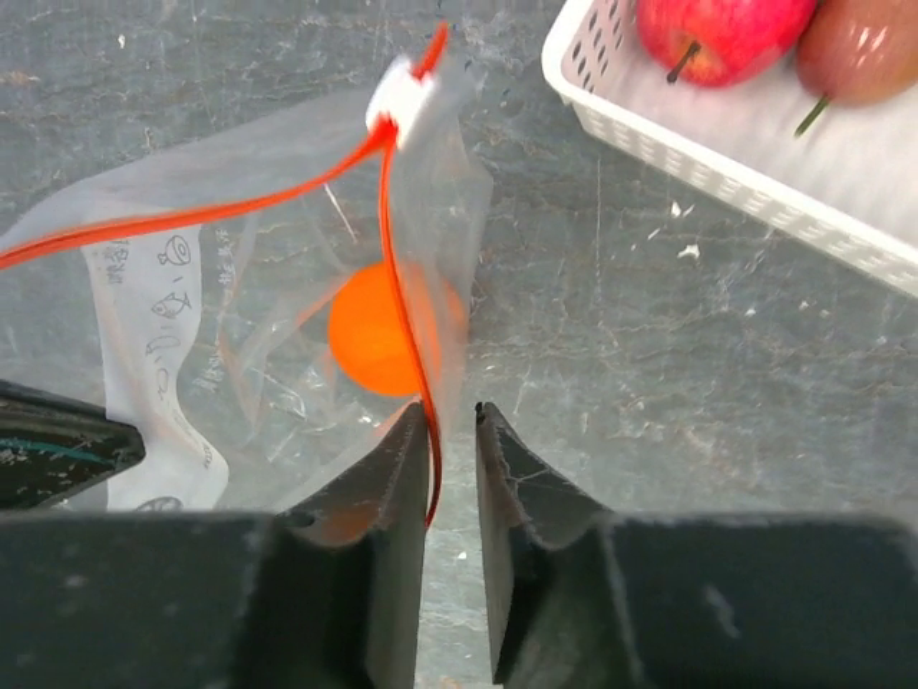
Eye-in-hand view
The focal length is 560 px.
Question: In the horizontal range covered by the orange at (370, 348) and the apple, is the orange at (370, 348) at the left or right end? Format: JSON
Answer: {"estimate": "left"}

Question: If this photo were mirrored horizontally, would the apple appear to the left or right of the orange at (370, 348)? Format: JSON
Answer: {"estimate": "left"}

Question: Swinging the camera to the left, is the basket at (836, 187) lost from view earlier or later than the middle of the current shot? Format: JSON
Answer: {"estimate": "earlier"}

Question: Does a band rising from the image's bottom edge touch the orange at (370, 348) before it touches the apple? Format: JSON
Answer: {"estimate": "yes"}

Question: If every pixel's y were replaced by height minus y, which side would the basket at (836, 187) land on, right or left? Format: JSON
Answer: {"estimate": "right"}

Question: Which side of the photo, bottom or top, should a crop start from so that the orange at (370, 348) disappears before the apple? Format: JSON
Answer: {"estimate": "bottom"}

